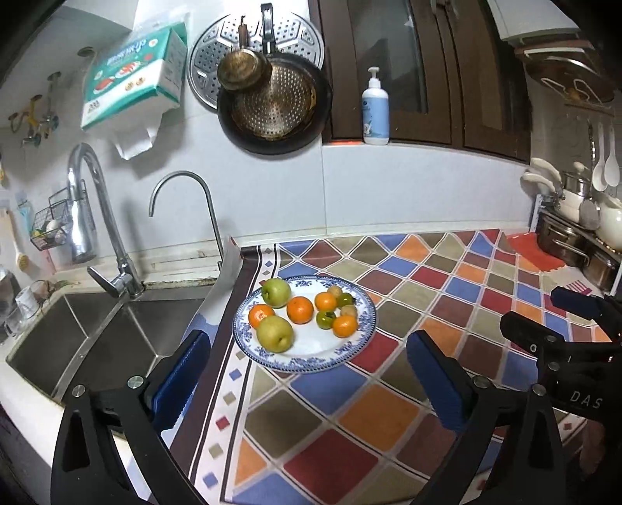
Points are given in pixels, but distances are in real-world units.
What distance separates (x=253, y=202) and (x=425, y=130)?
47.6cm

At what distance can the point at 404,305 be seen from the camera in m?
0.37

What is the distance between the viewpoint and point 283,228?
54.3 centimetres

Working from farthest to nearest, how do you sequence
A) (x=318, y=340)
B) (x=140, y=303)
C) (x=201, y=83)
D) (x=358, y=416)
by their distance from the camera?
1. (x=140, y=303)
2. (x=201, y=83)
3. (x=318, y=340)
4. (x=358, y=416)

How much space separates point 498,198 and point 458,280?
35.5 centimetres

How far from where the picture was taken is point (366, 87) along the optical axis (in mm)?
455

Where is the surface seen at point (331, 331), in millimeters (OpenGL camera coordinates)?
(34, -98, -337)

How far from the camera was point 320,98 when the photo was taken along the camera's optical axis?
0.38 metres

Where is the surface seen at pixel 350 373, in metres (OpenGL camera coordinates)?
(0.052, -0.136, -0.272)

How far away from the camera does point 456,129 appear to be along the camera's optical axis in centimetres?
49.1

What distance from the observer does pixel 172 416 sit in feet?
0.21

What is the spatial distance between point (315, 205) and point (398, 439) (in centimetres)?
46.6

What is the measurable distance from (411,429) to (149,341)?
0.44 metres

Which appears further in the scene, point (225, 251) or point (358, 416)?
point (225, 251)

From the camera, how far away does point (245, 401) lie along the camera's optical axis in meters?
0.24

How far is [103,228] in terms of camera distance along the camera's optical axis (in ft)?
1.63

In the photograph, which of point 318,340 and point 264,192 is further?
point 264,192

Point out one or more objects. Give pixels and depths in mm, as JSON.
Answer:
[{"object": "multicoloured diamond-patterned mat", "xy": [428, 311], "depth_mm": 356}, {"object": "white plate", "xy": [362, 330], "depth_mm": 322}]
